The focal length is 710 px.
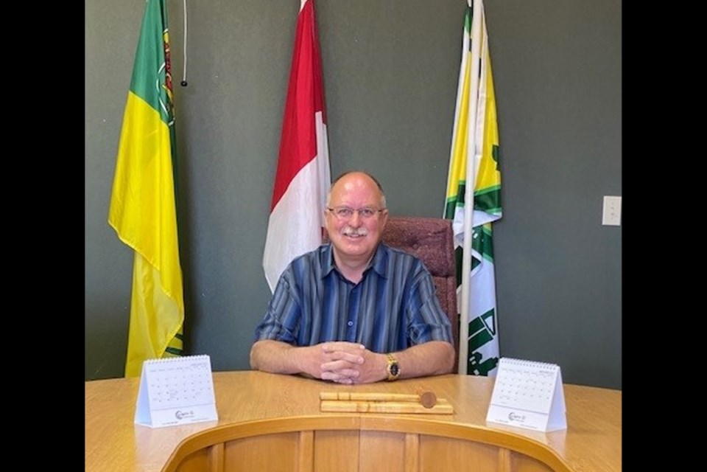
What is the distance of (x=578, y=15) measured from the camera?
2.83 metres

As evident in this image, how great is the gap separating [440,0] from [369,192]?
1099 mm

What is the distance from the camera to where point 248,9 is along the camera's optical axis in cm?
280

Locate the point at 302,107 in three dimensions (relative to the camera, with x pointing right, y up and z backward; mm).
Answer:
(-193, 486, -2688)

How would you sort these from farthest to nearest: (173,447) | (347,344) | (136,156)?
(136,156)
(347,344)
(173,447)

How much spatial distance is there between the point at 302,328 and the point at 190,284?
917 mm

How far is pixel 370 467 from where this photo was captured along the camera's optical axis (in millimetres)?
1526

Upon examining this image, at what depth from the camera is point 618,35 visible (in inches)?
111

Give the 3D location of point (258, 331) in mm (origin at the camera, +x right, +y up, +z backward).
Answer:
(-272, -274, -2041)

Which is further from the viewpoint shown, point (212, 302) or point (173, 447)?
point (212, 302)

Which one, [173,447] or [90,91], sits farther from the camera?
[90,91]

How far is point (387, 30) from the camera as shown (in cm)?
285

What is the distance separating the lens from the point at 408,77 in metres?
2.86

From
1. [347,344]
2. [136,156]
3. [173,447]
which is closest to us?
[173,447]

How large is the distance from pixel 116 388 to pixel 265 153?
1.39 m

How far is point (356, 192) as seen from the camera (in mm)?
2162

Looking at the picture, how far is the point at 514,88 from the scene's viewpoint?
285cm

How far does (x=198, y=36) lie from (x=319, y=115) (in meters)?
0.58

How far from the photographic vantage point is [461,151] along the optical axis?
9.08ft

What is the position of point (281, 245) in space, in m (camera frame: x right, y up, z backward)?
(-0.27, -0.03, -2.69)

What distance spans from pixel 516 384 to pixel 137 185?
164 cm

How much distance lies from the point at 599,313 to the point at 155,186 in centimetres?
180

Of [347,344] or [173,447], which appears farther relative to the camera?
[347,344]
